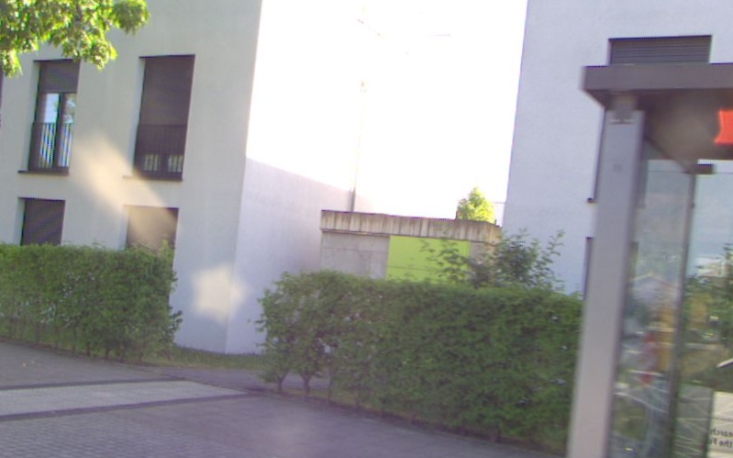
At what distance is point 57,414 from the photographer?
722 cm

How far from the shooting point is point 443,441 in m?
8.11

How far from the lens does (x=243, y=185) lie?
16.6 m

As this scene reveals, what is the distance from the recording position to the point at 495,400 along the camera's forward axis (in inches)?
345

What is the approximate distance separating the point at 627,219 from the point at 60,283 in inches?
368

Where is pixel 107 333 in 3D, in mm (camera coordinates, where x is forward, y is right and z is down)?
(11124, -3242, 1259)

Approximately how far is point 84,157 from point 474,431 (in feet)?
39.2

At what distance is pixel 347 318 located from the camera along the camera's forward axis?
9450 millimetres

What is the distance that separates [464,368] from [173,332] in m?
6.44

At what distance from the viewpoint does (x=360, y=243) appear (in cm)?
1705

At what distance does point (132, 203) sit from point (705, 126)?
47.8 ft

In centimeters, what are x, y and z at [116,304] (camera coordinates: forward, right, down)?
(1104, -310, 89)

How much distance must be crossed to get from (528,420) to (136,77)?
12.3 m

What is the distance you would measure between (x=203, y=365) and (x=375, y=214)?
5608 mm

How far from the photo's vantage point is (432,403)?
8.86 meters

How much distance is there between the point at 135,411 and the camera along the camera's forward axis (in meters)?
7.79

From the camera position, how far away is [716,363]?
7.48 metres

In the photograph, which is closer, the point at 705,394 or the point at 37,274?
the point at 705,394

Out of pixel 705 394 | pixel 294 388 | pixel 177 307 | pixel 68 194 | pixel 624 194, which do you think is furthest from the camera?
pixel 68 194

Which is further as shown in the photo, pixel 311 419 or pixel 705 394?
pixel 311 419

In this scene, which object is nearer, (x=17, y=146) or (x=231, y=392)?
(x=231, y=392)

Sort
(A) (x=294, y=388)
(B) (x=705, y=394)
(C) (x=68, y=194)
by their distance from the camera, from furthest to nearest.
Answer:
(C) (x=68, y=194) → (A) (x=294, y=388) → (B) (x=705, y=394)

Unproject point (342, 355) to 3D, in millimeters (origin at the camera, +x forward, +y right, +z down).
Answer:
(9506, -260, 1299)
